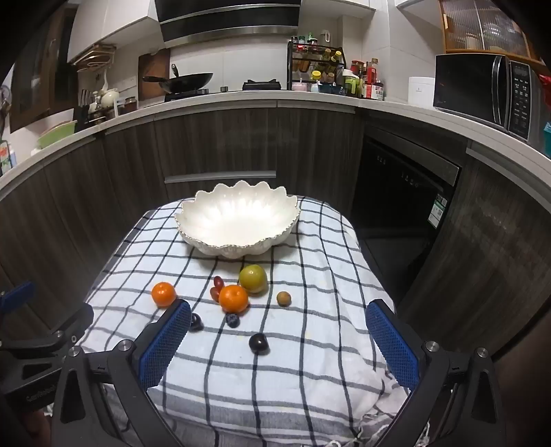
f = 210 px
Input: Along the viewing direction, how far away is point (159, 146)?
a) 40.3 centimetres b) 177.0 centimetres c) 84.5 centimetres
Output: c)
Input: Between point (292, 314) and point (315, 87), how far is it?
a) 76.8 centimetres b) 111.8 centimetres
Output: b)
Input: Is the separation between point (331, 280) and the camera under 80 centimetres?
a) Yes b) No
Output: a)
